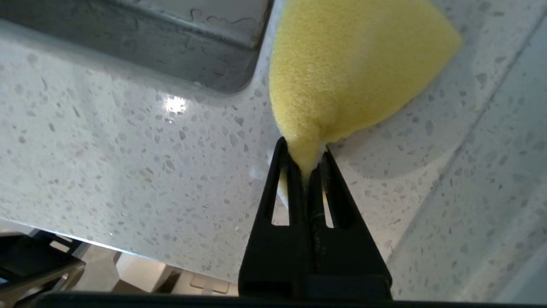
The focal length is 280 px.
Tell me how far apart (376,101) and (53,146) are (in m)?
0.157

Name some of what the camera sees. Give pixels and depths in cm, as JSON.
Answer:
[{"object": "sponge", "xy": [351, 72], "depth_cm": 10.4}]

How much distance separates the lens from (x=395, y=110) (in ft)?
0.378

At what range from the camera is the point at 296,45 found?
10.1 cm

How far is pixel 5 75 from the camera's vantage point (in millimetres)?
126

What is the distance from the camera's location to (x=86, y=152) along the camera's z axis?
14.0 cm

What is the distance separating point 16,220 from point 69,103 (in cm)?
8.2

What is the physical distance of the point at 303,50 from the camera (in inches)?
3.99

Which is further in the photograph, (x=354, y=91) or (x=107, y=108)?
(x=107, y=108)

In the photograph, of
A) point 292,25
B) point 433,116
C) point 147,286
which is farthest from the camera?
point 147,286

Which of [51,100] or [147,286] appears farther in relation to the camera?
[147,286]

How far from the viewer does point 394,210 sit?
14.7cm

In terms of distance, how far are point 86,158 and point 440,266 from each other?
0.585 ft

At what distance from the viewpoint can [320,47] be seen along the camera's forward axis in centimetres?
10.1

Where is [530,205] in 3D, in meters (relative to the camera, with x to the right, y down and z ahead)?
(0.087, 0.017, 0.093)

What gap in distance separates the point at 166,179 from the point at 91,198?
0.148 ft

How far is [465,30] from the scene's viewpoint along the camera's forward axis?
10.9cm

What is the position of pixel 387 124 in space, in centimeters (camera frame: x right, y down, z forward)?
(5.2, -1.5, 12.8)
